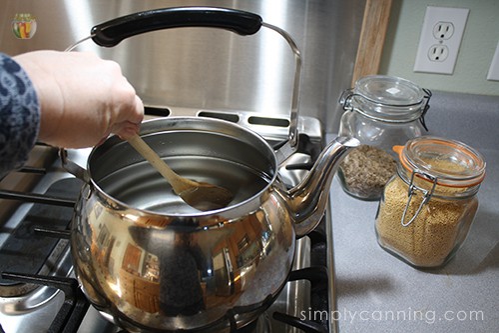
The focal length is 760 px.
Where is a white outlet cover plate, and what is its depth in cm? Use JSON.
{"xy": [432, 40], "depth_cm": 111.1}
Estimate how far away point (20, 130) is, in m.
0.68
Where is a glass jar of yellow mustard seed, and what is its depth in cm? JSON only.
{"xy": [429, 201], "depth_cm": 90.4}
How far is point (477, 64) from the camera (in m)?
1.13
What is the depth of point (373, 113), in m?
1.03
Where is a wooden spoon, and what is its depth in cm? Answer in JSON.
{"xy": [183, 184], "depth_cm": 88.0}
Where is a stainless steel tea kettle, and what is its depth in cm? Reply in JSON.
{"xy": [187, 241], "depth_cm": 73.9}
